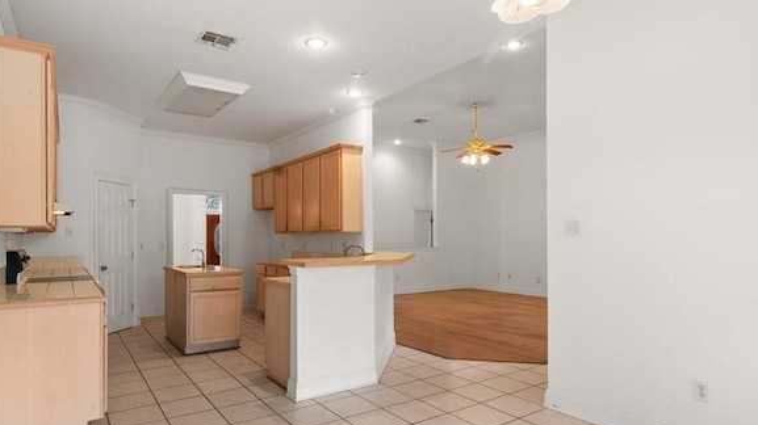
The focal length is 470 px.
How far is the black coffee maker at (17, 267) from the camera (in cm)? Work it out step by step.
Edges: (15, 249), (15, 284)
Actual span ~ 26.9 cm
Apparent span = 284 - 249 = 35 px
Distance from the camera = focal length * actual span / apparent span = 470 * 26.9 / 35 = 361.2 cm
